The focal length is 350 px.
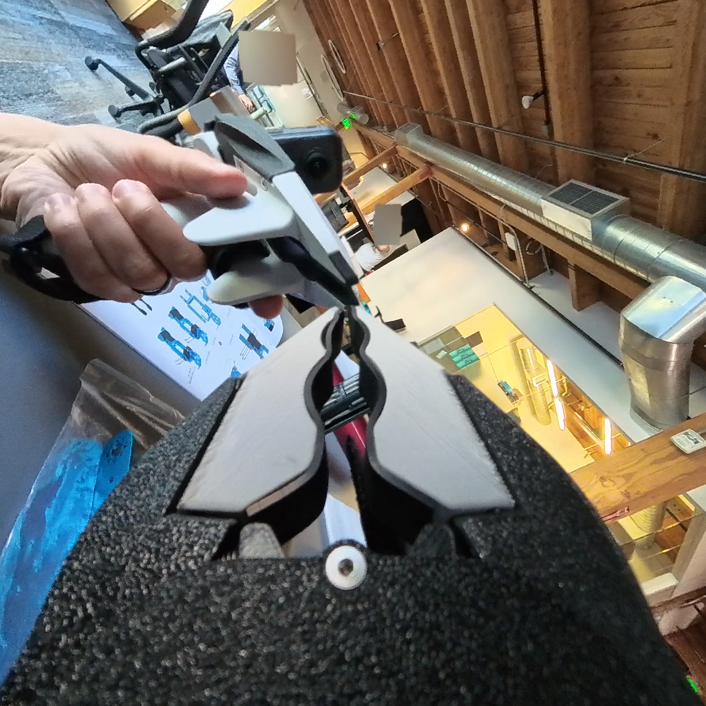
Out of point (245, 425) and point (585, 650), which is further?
point (245, 425)

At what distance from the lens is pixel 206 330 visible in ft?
1.304

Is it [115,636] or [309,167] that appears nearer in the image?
[115,636]

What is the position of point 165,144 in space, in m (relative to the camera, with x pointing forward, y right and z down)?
(0.179, -0.099, -0.110)

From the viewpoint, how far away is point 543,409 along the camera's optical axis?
451.1 centimetres

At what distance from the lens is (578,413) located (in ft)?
14.032

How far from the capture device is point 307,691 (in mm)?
41

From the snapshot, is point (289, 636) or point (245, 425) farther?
point (245, 425)

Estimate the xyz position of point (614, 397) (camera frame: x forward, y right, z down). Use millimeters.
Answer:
(3974, 2950, 490)

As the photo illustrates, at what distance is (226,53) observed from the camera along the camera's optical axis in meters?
1.102

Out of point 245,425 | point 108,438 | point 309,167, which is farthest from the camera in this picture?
point 309,167

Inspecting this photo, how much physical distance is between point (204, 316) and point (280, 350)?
337mm

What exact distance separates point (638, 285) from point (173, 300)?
382.5 cm

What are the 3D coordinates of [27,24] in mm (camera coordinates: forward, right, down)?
(1809, -1751, -1773)

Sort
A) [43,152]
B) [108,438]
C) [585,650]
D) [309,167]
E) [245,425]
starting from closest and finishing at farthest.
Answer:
[585,650], [245,425], [43,152], [108,438], [309,167]

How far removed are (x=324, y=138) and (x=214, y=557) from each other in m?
0.265

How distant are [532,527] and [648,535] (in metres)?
5.378

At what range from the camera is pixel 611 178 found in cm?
349.9

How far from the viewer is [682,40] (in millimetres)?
2034

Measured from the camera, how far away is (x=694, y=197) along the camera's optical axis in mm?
2636

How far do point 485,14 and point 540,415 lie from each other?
14.809ft

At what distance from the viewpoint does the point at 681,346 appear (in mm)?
2482

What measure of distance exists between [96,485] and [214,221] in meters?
0.168
